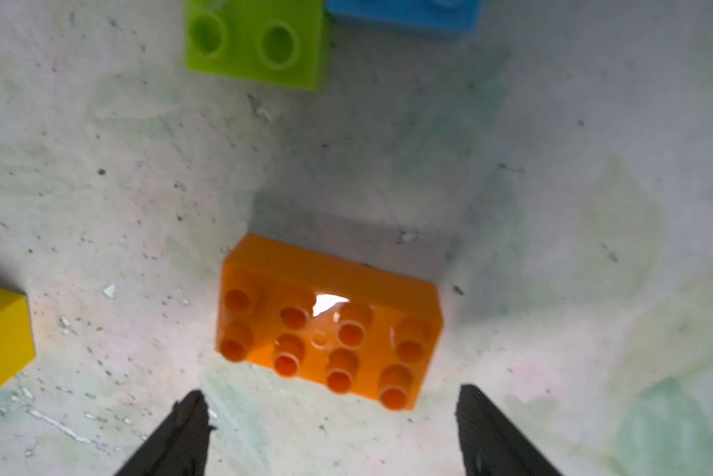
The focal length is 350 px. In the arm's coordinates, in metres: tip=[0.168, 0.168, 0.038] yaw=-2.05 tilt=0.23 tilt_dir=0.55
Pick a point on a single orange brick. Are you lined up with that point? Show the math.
Single orange brick: at (328, 339)
Going straight down, the gripper lands at: (331, 380)
Error right in the picture ≈ -0.002 m
Error up in the picture ≈ 0.012 m
Picture right, in the arm's axes = (cos(yaw), sin(yaw)) = (cos(-2.05), sin(-2.05)) = (-0.461, -0.887)
Picture up, in the arm's axes = (-sin(yaw), cos(yaw)) = (0.887, -0.461)
Move = error right * picture right + error up * picture up = -0.002 * (-0.461, -0.887) + 0.012 * (0.887, -0.461) = (0.012, -0.004) m
Target = tip + move = (0.168, 0.168) + (0.012, -0.004) = (0.180, 0.164) m
Distance to move = sqrt(0.012^2 + (-0.004)^2) = 0.013 m
Lined up (within 0.02 m)? 0.013 < 0.02, so yes
